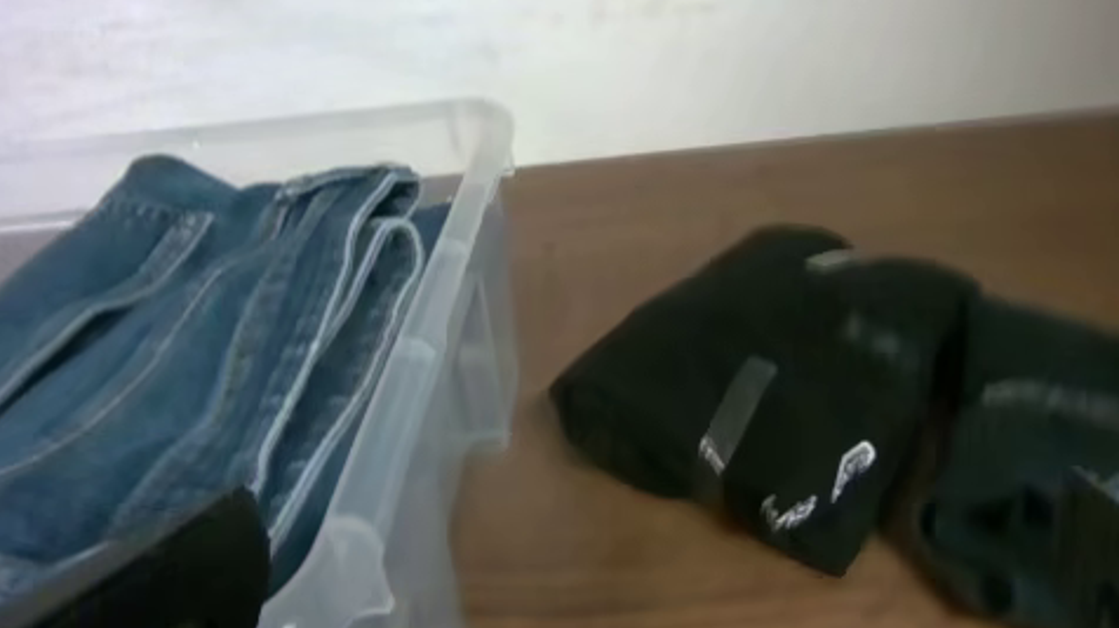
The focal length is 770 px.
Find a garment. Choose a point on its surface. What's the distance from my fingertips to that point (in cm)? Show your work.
Where the fingertips would meet: at (626, 527), depth ≈ 9.5 cm
Garment: at (800, 323), depth ≈ 32.5 cm
Ahead = object depth - fingertip depth = 32.5 - 9.5 = 23.0 cm
Right of the fingertips ≈ 7.4 cm
Down from the fingertips ≈ -0.2 cm
Distance = sqrt(ahead^2 + right^2 + down^2) = sqrt(23.0^2 + 7.4^2 + (-0.2)^2) = 24.2 cm
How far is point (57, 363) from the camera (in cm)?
26.9
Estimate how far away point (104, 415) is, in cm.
24.2
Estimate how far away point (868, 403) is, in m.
0.290
